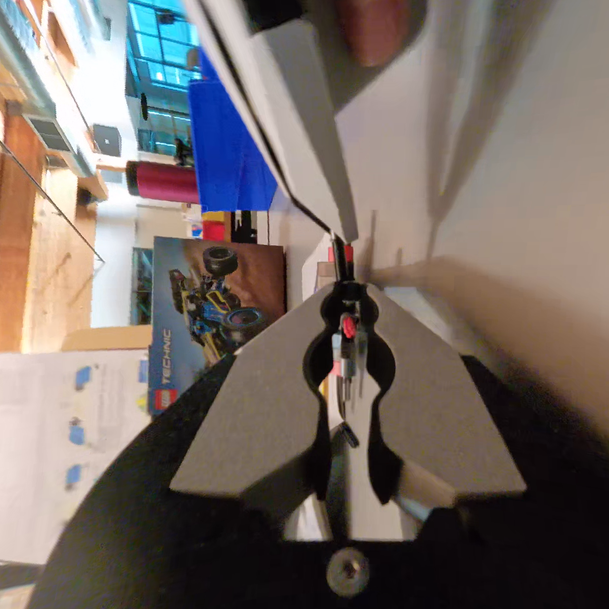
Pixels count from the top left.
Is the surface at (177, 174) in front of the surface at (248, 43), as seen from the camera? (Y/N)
N
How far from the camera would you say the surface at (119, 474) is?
Estimated at 7.0 cm.
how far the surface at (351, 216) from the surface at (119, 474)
Just about 9.5 cm.
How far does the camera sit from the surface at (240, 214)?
Depth: 230.2 cm.
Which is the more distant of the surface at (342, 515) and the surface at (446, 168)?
The surface at (342, 515) lies farther out.
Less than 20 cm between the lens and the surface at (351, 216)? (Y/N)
Y
